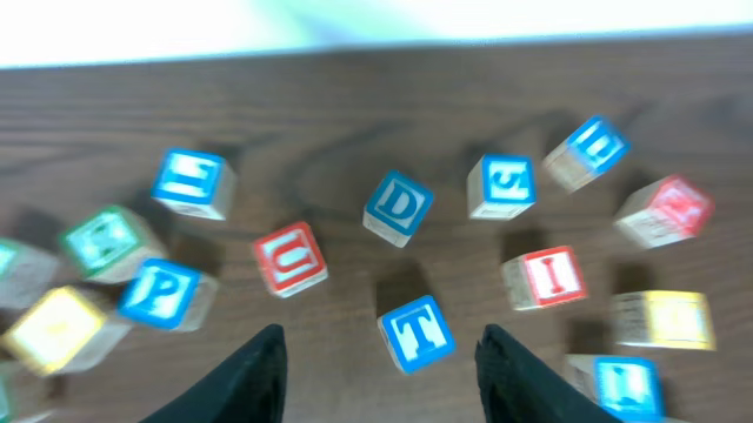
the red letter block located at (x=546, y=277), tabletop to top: 0.030 meters.
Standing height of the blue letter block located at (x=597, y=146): 0.031 meters.
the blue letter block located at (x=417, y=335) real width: 0.031 meters.
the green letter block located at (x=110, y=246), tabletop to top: 0.028 meters.
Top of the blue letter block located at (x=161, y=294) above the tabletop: 0.029 meters.
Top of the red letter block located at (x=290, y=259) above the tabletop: 0.027 meters.
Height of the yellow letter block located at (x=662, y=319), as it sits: 0.031 meters.
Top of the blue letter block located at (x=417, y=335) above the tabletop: 0.030 meters.
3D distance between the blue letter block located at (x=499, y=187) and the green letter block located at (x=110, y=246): 0.208 meters.
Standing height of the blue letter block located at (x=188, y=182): 0.027 meters.
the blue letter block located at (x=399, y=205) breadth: 0.029 meters.
